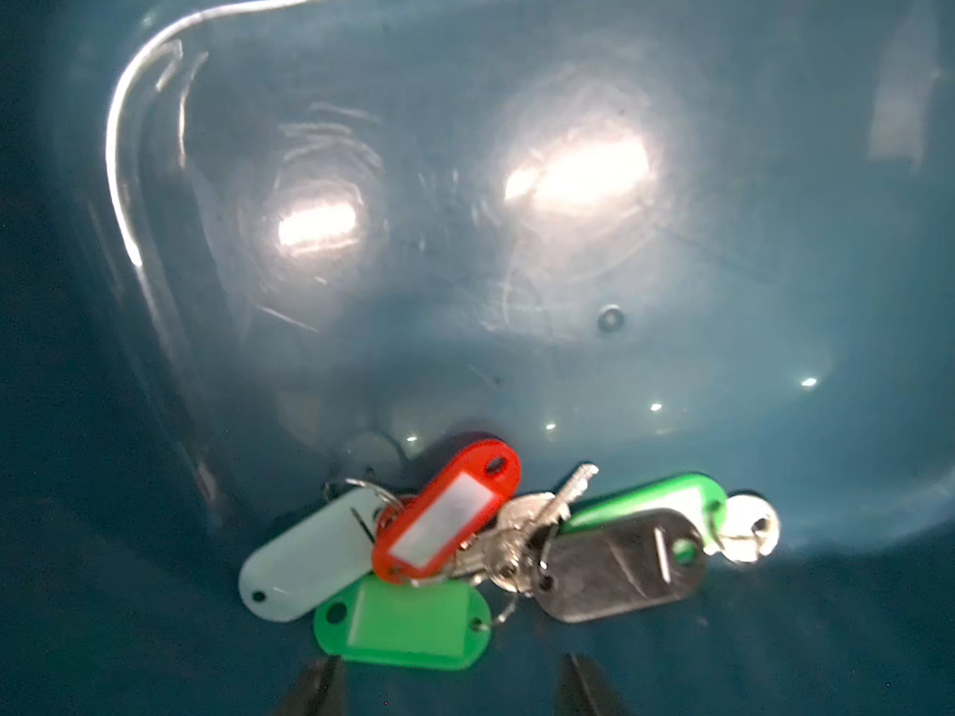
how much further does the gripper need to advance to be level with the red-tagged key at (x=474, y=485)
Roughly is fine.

Something like 4 cm.

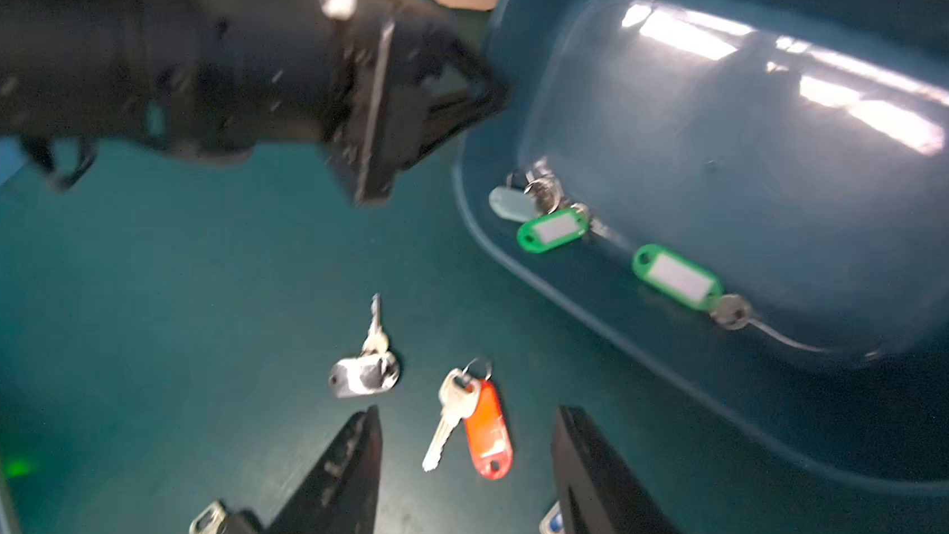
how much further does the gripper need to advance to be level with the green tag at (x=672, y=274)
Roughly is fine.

Something like 12 cm.

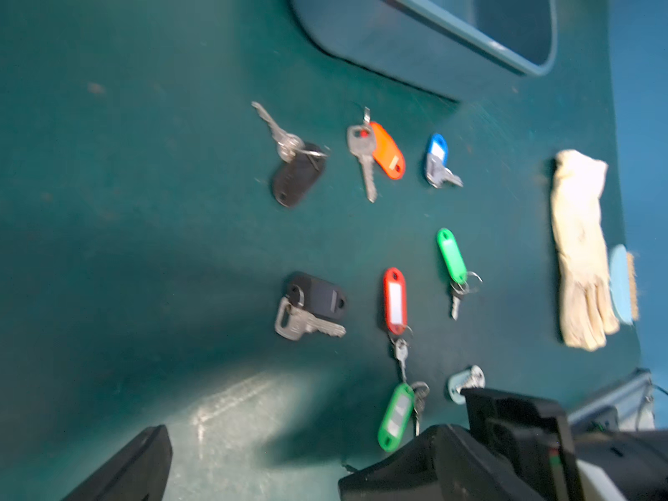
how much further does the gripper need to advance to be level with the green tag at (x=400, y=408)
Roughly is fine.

Something like 8 cm.

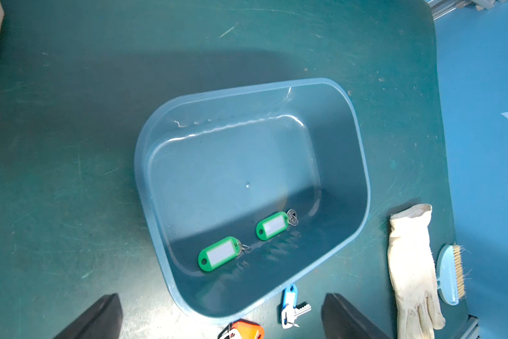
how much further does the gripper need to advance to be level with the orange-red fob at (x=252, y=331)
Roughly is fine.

Something like 8 cm.

